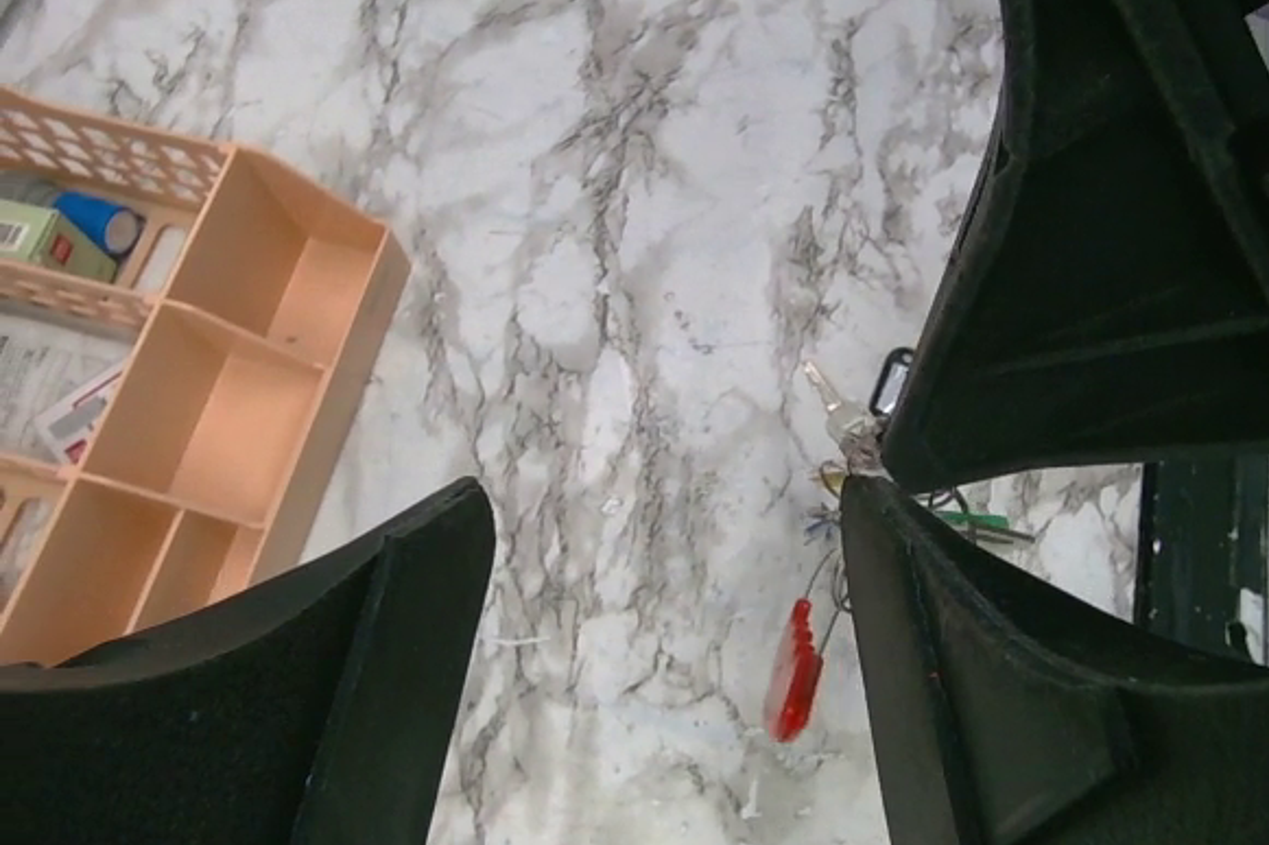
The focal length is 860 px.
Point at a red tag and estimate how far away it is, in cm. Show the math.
Location: (798, 664)
Edge pixels: (779, 741), (809, 620)
Size in pixels = sqrt((809 - 779)**2 + (741 - 620)**2) = 125 px
Actual size ~ 5.8 cm
Distance from the camera = focal length * actual size / size in pixels = 860 * 5.8 / 125 = 39.9 cm
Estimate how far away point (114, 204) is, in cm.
45.5
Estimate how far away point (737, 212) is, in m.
0.50
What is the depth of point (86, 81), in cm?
50.4
